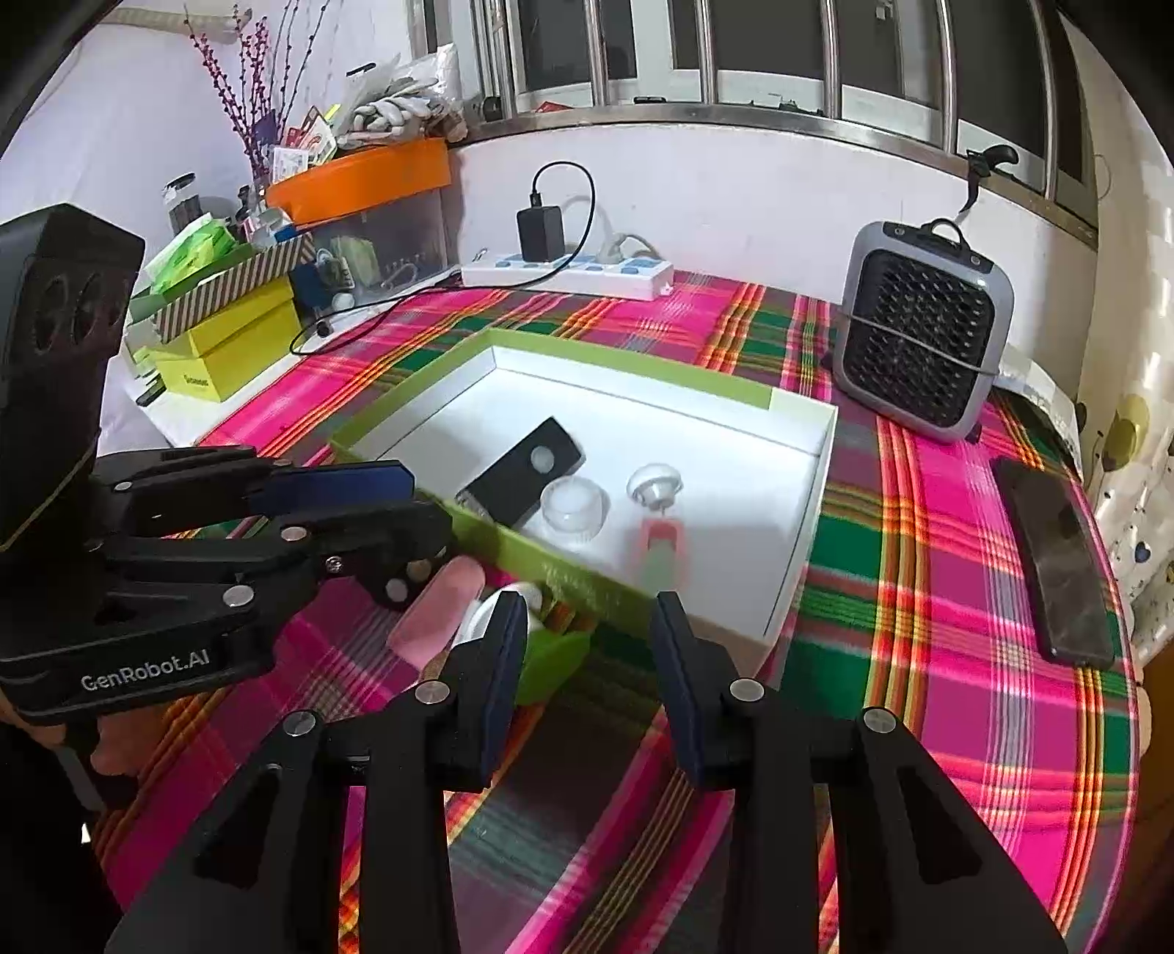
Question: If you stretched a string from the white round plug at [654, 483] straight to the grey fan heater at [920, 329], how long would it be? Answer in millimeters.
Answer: 203 mm

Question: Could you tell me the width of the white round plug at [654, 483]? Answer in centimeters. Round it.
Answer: 2 cm

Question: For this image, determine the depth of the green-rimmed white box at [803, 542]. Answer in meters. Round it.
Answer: 0.16 m

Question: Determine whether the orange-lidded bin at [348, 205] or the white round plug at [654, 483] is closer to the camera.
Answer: the white round plug

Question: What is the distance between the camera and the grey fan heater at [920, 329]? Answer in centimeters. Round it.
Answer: 21 cm

